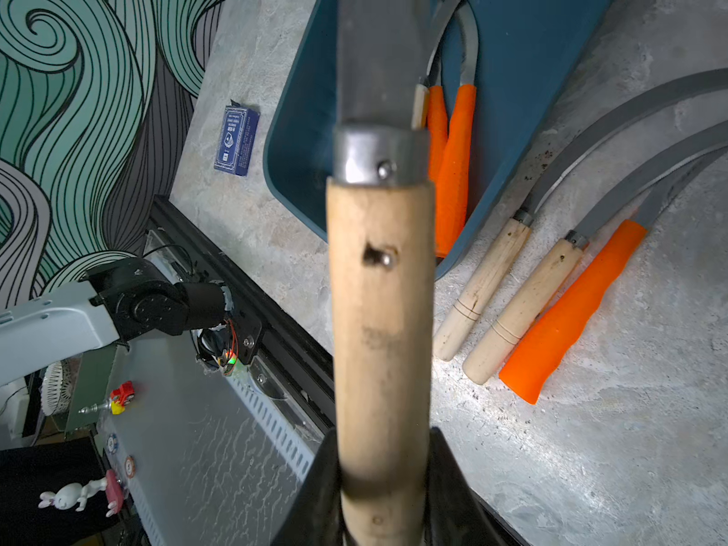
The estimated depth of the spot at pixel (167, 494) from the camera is 54.9 cm.
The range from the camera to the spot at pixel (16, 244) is 52.6 cm.
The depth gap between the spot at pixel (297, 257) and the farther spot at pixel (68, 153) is 11.7 cm.
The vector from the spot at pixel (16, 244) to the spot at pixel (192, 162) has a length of 29.4 cm.
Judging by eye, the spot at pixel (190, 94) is 58.7 cm from the camera.
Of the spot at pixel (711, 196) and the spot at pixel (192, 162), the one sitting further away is the spot at pixel (192, 162).
